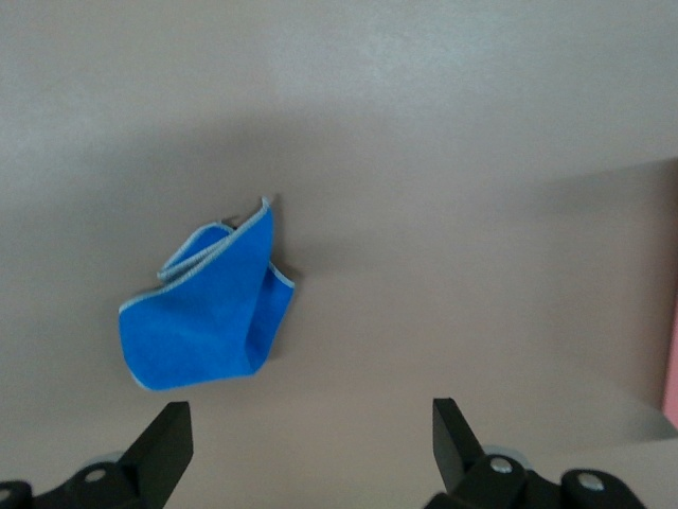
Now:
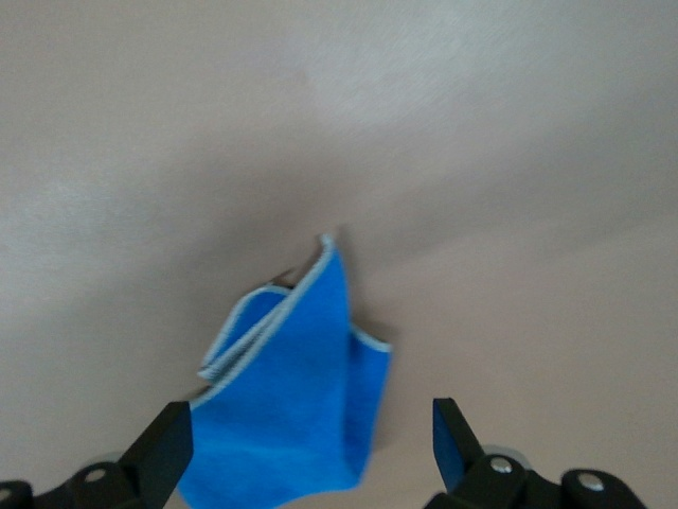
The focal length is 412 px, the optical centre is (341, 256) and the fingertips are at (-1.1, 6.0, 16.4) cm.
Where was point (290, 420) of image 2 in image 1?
[214, 318]
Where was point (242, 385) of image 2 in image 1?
[185, 288]
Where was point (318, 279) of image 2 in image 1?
[253, 226]
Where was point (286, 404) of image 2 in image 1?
[214, 306]
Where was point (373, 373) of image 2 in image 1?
[279, 300]
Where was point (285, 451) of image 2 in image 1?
[206, 338]
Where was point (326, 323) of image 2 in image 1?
[253, 257]
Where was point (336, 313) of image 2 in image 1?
[261, 252]
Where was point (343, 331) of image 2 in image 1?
[264, 265]
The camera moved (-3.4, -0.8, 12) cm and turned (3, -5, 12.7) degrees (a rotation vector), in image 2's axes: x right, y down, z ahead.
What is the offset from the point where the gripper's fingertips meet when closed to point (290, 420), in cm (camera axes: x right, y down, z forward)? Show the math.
Match in image 1: (214, 318)
Lens distortion: small
Without the rotation = (214, 318) rotated by (-3, 5, -12.7) degrees = (270, 361)
Parallax in y = 361 − 420 = -59 px
Pixels from centre = 361 − 256 = 105 px
Depth = (focal length × move down − pixels from centre × move ahead) ÷ parallax = (412 × (-0.8) − 105 × 12) ÷ (-59) = (-329.6 − 1260) ÷ (-59) = -1589.6 ÷ (-59) = 26.9 cm
Right of the camera = (x − centre x) × depth ÷ focal length = (290 − 341) × 26.9 ÷ 412 = -3.3 cm
Down from the camera = (y − centre y) × depth ÷ focal length = (420 − 256) × 26.9 ÷ 412 = 10.7 cm
Offset = (right, down, depth) − fingertips = (-3.3, 10.7, 26.9) − (-1.1, 6.0, 16.4) = (-2.2, 4.7, 10.5) cm
Between the fingers? no
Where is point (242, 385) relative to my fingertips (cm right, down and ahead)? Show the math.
Match in image 1: (185, 288)
Lens distortion: small
Without the rotation = (185, 288) rotated by (-3, 5, -12.7) degrees = (236, 337)
Parallax in y = 337 − 385 = -48 px
Pixels from centre = 337 − 256 = 81 px
Depth = (focal length × move down − pixels from centre × move ahead) ÷ parallax = (412 × (-0.8) − 81 × 12) ÷ (-48) = (-329.6 − 972) ÷ (-48) = -1301.6 ÷ (-48) = 27.1 cm
Right of the camera = (x − centre x) × depth ÷ focal length = (242 − 341) × 27.1 ÷ 412 = -6.5 cm
Down from the camera = (y − centre y) × depth ÷ focal length = (385 − 256) × 27.1 ÷ 412 = 8.5 cm
Offset = (right, down, depth) − fingertips = (-6.5, 8.5, 27.1) − (-1.1, 6.0, 16.4) = (-5.4, 2.5, 10.7) cm
Between the fingers? no
